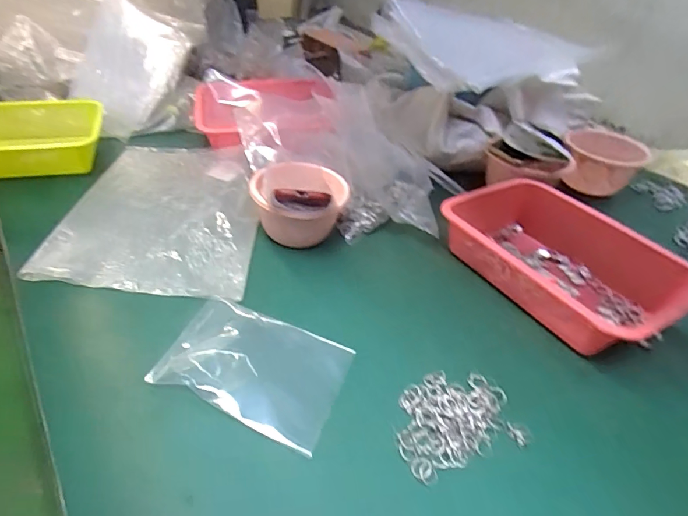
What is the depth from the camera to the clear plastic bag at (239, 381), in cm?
50.1
